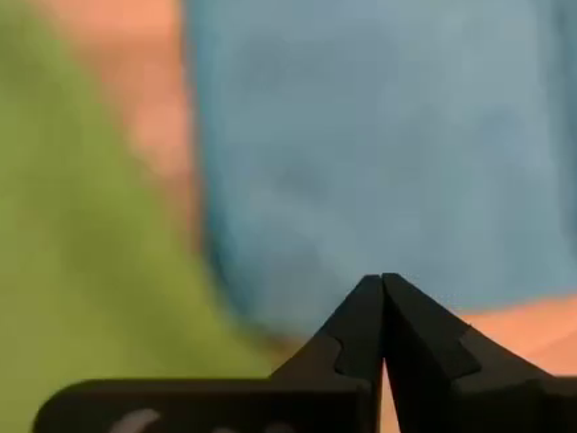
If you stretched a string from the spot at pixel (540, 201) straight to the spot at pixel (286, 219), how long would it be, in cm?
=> Approx. 10 centimetres
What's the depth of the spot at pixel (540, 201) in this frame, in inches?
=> Approx. 6 inches
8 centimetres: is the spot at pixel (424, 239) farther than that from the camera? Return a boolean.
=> True
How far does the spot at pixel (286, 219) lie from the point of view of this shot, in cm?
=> Approx. 13 centimetres
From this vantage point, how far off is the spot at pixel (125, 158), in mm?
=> Approx. 122 millimetres
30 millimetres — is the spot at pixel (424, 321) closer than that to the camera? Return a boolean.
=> False
